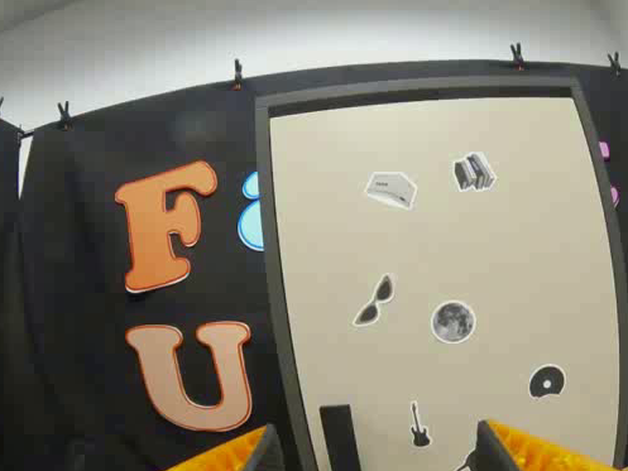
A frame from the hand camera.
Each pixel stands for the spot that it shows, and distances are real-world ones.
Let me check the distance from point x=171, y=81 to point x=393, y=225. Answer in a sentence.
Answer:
I get 144 centimeters.
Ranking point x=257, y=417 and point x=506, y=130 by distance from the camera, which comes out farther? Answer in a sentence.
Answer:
Point x=257, y=417 is the more distant one.
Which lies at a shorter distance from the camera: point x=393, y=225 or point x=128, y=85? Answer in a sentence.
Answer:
Point x=393, y=225 is nearer.
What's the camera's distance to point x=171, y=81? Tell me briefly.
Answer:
Close to 147 centimeters.
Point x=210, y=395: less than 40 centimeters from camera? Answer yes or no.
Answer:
No.
